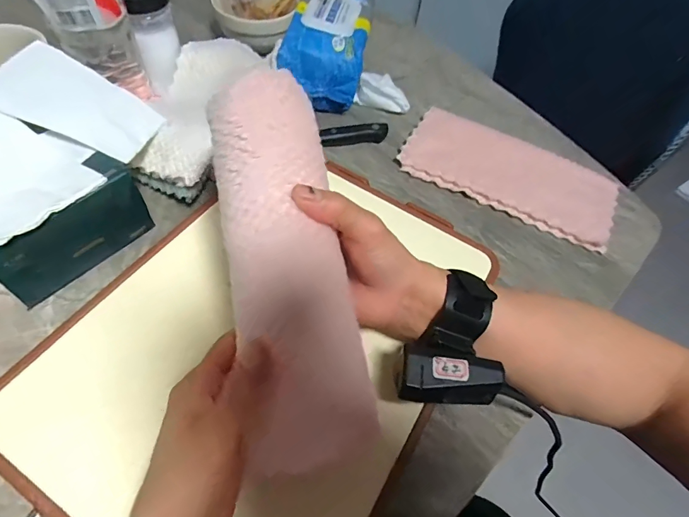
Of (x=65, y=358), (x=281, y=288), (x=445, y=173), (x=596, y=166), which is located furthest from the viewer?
(x=596, y=166)

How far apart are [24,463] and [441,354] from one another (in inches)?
10.82

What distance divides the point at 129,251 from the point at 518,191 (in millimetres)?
398

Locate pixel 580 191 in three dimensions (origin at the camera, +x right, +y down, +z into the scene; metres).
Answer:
(0.261, -0.074, 0.431)

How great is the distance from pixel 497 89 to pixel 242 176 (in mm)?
429

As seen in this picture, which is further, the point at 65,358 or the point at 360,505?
the point at 65,358

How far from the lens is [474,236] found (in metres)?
0.40

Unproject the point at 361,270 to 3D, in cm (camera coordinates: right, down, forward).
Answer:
(1.1, 0.8, 26.0)

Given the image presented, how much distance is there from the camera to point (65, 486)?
24.2cm

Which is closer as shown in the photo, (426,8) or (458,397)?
(458,397)

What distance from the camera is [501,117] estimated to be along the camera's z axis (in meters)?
0.53

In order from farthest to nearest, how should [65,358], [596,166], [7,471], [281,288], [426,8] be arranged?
[426,8] → [596,166] → [65,358] → [7,471] → [281,288]

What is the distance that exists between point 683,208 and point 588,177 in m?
0.15

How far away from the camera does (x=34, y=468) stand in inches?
9.65

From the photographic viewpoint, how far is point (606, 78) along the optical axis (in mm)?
506

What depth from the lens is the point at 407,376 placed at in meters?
0.25

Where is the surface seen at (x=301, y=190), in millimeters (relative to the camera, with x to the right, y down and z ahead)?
(-25, -39, 225)

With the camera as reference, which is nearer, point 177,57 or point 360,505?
point 360,505

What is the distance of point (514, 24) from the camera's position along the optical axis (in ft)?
2.44

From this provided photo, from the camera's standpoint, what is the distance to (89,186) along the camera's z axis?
0.974 ft

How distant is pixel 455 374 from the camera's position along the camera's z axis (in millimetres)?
257

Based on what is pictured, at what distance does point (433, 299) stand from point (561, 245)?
22.1 centimetres

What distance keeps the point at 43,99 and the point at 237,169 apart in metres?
0.22
